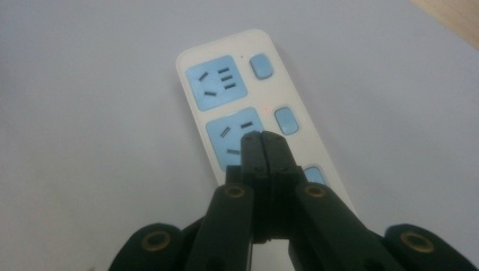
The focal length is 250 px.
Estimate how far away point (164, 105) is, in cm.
19.3
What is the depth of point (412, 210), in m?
0.174
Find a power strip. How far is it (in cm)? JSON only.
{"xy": [237, 89], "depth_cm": 16.5}
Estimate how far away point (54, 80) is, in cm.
19.8
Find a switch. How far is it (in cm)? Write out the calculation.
Pixel: (286, 120)
Edge pixels: (280, 108), (293, 133)
Span in the image = √((293 − 280)² + (133 − 108)²) = 28 px
Actual span ≈ 1.9 cm
Distance = focal length × actual span / span in the image = 250 × 1.9 / 28 = 17.0 cm
